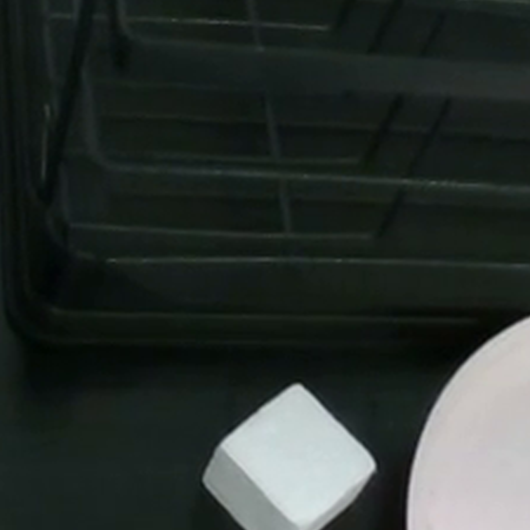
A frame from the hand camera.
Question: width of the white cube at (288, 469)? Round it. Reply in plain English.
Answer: It measures about 0.04 m.

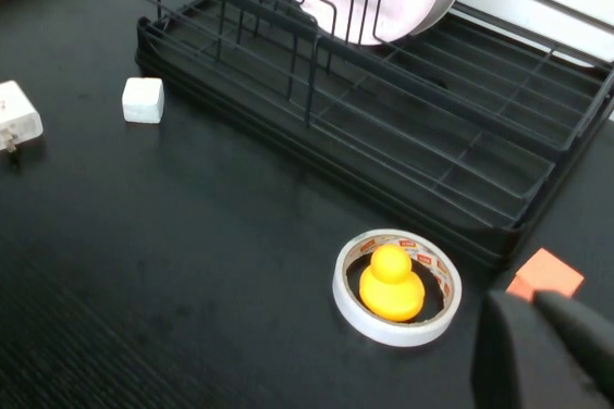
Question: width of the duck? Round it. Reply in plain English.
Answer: It measures about 0.05 m.

